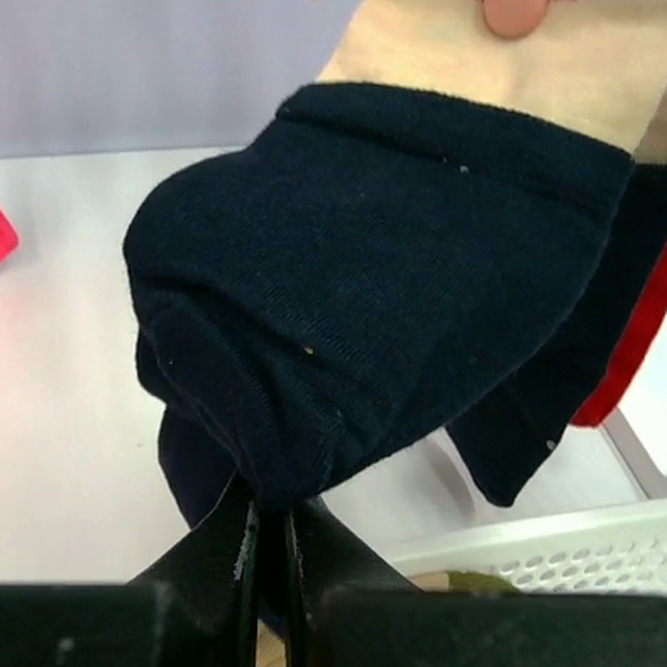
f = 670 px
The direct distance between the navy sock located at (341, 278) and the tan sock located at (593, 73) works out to 7.0 centimetres.
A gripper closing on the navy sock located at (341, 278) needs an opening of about 9.3 centimetres.
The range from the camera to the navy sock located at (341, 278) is 11.0 centimetres.
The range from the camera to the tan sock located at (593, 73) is 12.9 centimetres.
